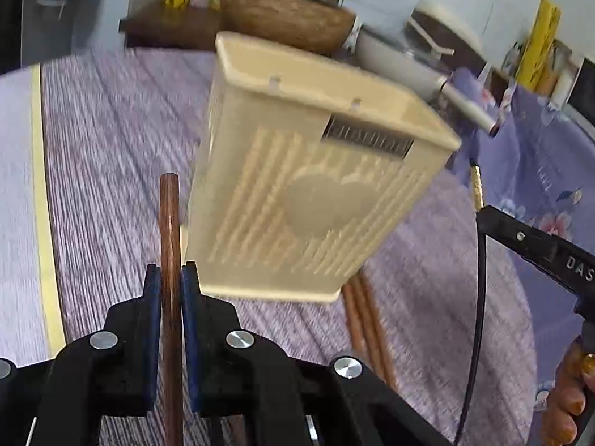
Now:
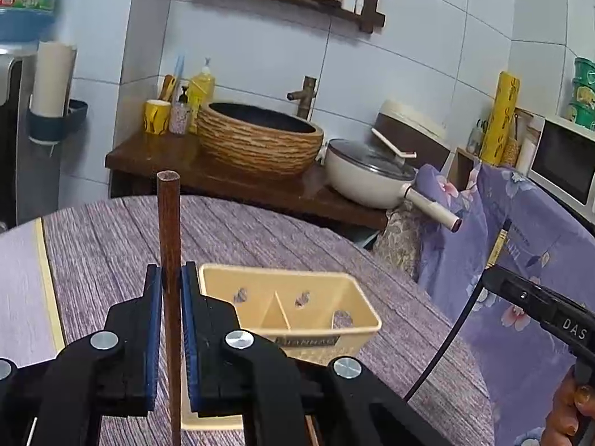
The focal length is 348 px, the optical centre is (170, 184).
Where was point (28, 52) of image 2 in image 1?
out of view
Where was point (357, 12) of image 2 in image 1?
out of view
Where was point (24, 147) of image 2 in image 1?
[30, 10]
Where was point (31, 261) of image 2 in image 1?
[21, 99]
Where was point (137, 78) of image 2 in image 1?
out of view
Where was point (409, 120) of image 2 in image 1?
[446, 21]
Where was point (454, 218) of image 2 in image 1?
[492, 122]
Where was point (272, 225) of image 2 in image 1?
hidden
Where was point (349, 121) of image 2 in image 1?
[382, 15]
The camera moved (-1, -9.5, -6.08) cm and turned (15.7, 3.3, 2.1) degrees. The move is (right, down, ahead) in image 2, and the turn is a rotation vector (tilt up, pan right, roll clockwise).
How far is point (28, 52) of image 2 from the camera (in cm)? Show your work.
Same point in image 1: out of view, so can't triangulate
Depth by eye ~ 72.0 cm
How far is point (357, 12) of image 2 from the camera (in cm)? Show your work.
Same point in image 1: out of view, so can't triangulate
Depth by eye ~ 95.7 cm
